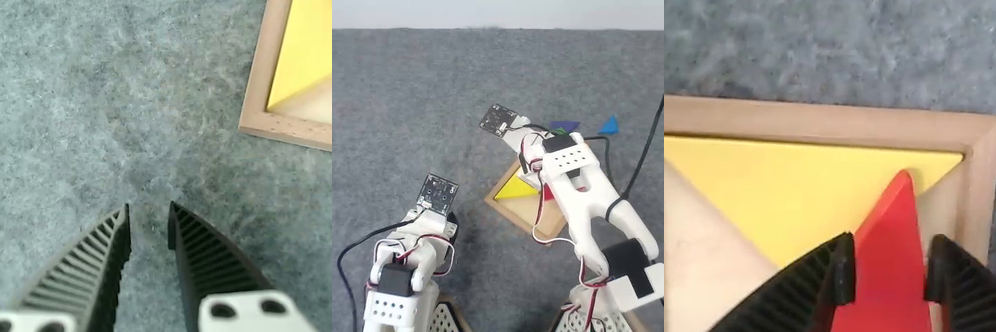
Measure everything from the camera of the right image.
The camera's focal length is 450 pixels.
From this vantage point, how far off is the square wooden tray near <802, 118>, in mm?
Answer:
141 millimeters
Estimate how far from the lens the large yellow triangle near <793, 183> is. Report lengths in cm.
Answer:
14 centimeters
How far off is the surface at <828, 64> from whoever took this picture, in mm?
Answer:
145 millimeters
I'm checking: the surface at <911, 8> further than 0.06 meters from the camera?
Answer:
yes
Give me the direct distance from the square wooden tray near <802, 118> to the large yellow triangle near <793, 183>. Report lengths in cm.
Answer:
2 centimeters
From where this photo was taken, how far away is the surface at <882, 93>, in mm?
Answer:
148 millimeters
